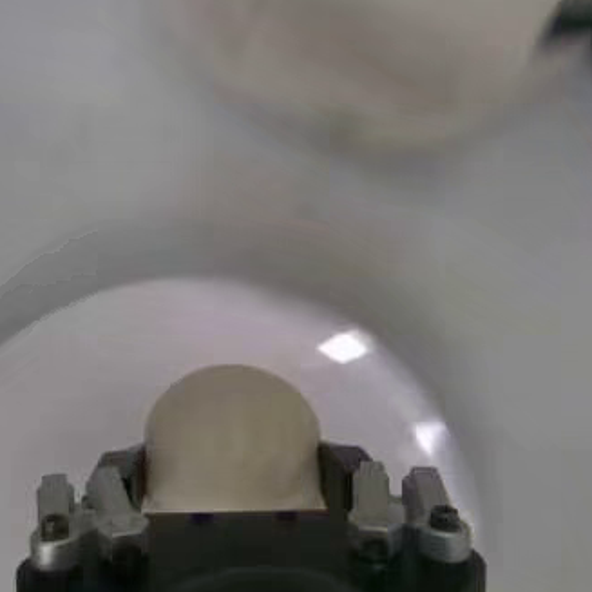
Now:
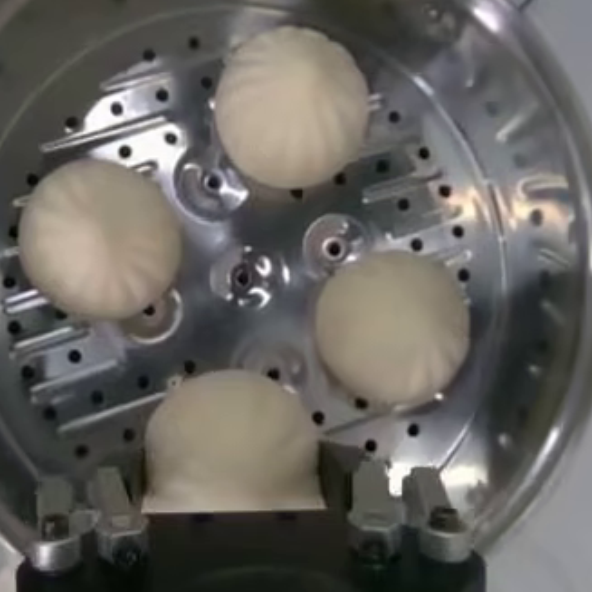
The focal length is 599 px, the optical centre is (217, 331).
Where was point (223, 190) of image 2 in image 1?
out of view
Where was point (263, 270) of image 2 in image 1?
out of view
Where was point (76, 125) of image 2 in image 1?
out of view
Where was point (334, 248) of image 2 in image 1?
out of view
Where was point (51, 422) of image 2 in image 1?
out of view
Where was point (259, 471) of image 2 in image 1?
moved
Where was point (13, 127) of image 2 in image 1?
out of view
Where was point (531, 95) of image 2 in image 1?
out of view
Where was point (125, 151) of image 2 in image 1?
out of view
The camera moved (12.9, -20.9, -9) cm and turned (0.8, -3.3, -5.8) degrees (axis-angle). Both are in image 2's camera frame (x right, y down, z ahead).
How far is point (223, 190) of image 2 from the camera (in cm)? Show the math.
Same point in image 1: out of view, so can't triangulate
Depth: about 31.2 cm
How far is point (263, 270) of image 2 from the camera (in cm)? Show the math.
Same point in image 1: out of view, so can't triangulate
Depth: about 31.2 cm
